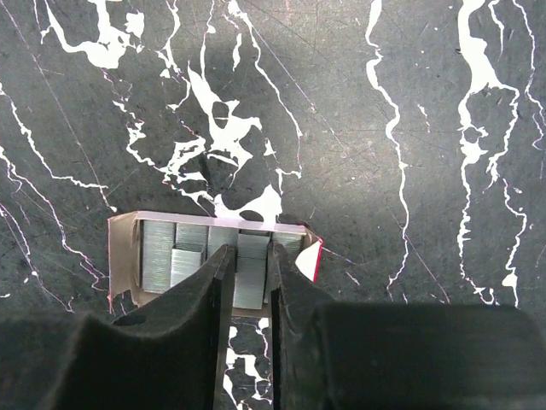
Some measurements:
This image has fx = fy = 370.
Query: what depth is point (298,26) at
Reply in plain English.
Result: Point (298,26) is at a depth of 13.0 cm.
Query: Please tell me the depth of point (514,104) as seen from the camera. Reply in plain English.
Result: Along the camera's viewing axis, point (514,104) is 14.5 cm out.
Query: Are the camera and point (317,71) separated by more than 20 cm?
Result: No
Query: Find the real distance, not the image one, between point (378,190) and point (99,126). Reply in plain English.
Result: Measured in 3D, the distance from point (378,190) to point (99,126) is 11.2 cm.
